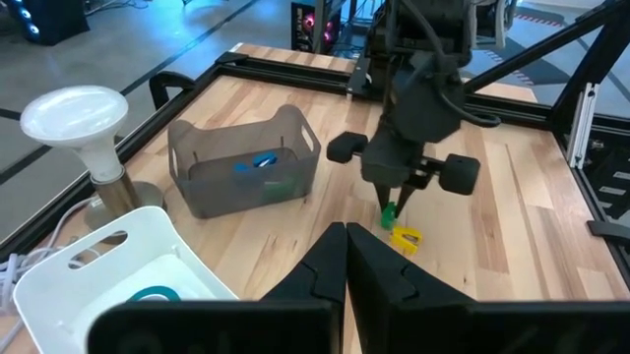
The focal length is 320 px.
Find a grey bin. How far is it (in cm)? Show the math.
Position in the image: (221, 191)
Edge pixels: (170, 172), (319, 151)
Size in pixels = sqrt((319 - 170)^2 + (172 - 151)^2) = 150 px
Physical size ≈ 21.0 cm
Distance from the camera = focal length * physical size / size in pixels = 320 * 21.0 / 150 = 44.8 cm
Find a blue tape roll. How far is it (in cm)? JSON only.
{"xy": [160, 290], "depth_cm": 33.0}
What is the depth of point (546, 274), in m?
0.40
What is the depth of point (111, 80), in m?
2.43
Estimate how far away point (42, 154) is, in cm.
180.8
